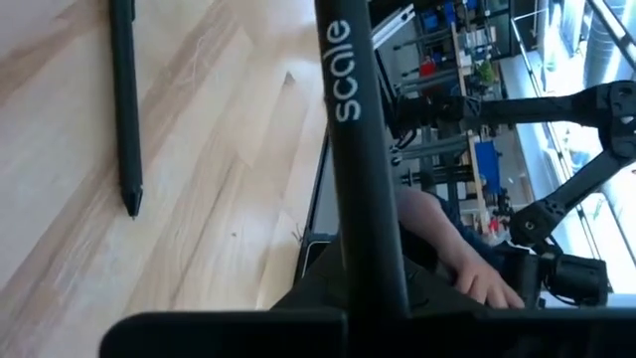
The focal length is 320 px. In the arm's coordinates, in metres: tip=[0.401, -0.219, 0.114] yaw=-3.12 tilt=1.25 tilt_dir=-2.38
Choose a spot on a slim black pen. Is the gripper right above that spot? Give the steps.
Slim black pen: at (125, 109)
Spot straight below the gripper: (131, 255)
Gap right in the image ≈ -0.022 m
Gap up in the image ≈ 0.066 m
Image right, in the arm's axes = (cos(yaw), sin(yaw)) = (cos(-3.12), sin(-3.12)) = (-1.000, -0.022)
Image up, in the arm's axes = (-sin(yaw), cos(yaw)) = (0.022, -1.000)
Move = gap right × image right + gap up × image up = -0.022 × (-1.000, -0.022) + 0.066 × (0.022, -1.000) = (0.023, -0.066) m
Target = tip + move = (0.401, -0.219) + (0.023, -0.066) = (0.424, -0.285) m
Distance to move = √(0.023² + (-0.066)²) = 0.070 m
Lined up (within 0.02 m)? 0.070 ≥ 0.02, so no
